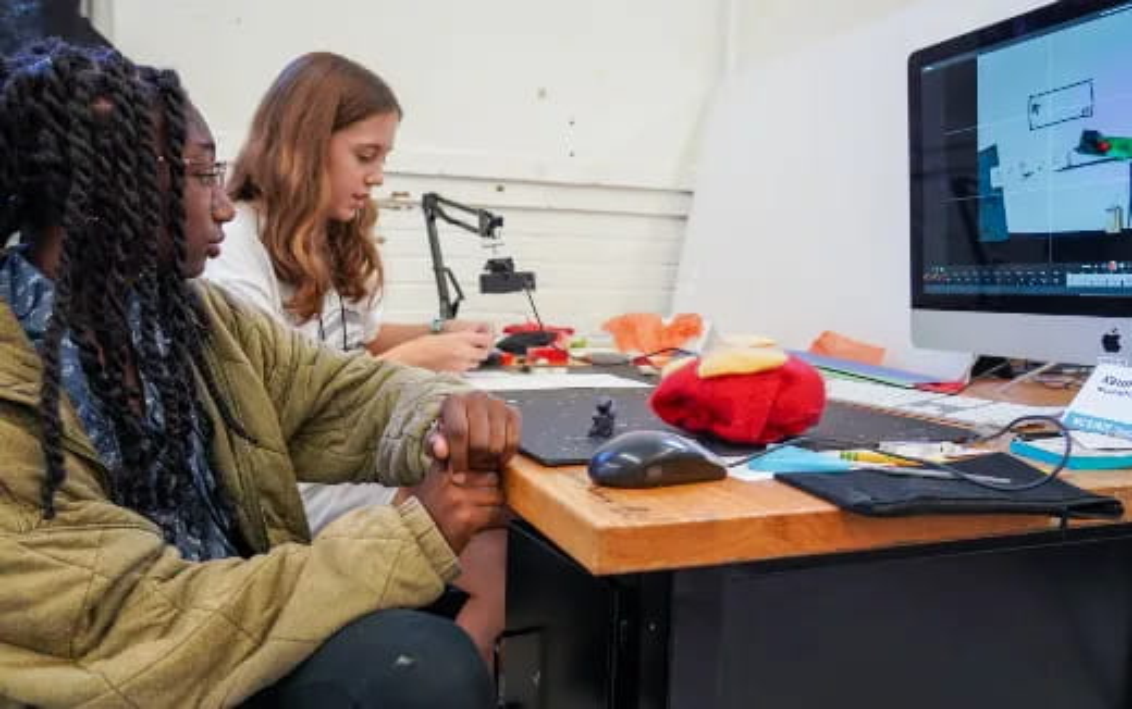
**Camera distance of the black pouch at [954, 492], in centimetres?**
Roughly 94.5cm

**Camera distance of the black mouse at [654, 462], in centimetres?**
Roughly 96.9cm

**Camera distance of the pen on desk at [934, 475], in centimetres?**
Roughly 99.2cm

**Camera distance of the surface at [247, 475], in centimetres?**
Roughly 122.2cm

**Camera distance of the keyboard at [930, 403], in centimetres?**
Roughly 142.9cm

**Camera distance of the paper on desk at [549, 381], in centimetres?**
Roughly 157.7cm

